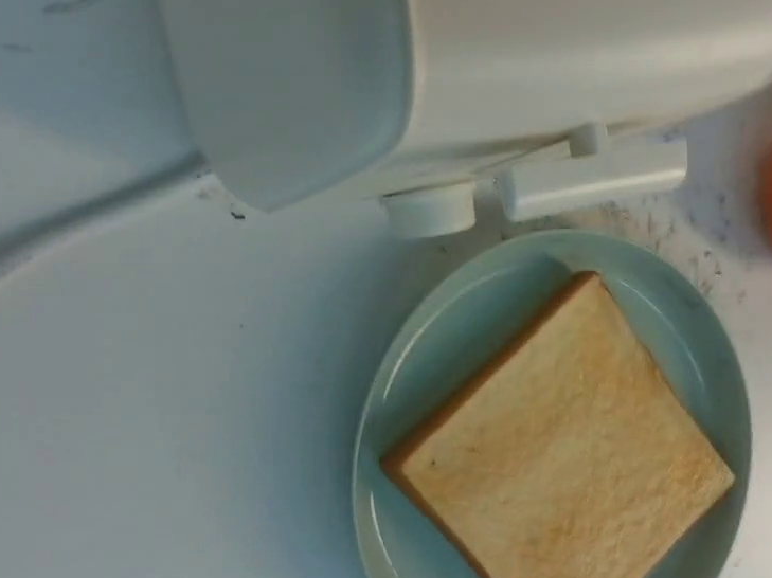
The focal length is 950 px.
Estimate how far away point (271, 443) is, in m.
0.348
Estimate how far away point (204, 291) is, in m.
0.333
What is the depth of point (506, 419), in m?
0.355
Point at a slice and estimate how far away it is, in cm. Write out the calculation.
Pixel: (561, 468)
Opposite edges: (473, 566), (667, 385)
Span in pixels = √((667 − 473)² + (566 − 385)²) = 265 px
Actual span ≈ 11.0 cm
Depth = focal length × actual span / span in pixels = 950 × 11.0 / 265 = 39.4 cm
